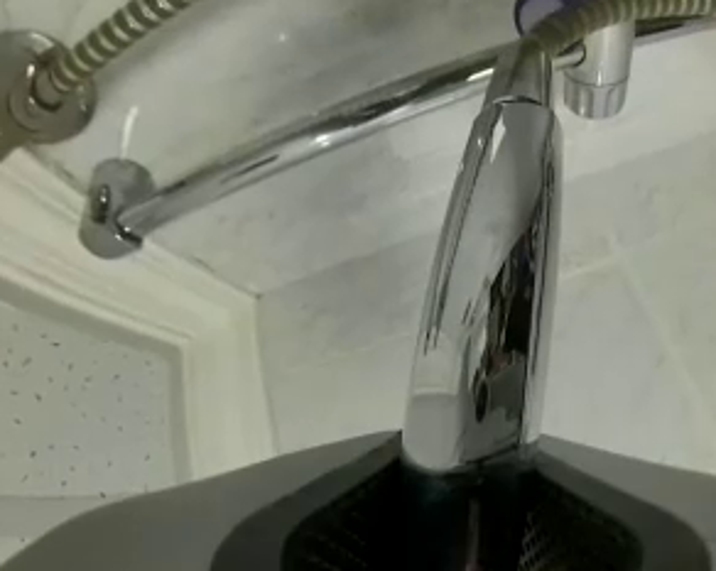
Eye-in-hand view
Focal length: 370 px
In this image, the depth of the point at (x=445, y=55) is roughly 20 cm.
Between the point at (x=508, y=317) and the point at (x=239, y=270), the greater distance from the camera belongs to the point at (x=239, y=270).
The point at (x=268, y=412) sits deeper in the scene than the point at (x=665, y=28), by 26 cm.
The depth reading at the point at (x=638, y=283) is 30 cm.
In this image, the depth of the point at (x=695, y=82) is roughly 23 cm.
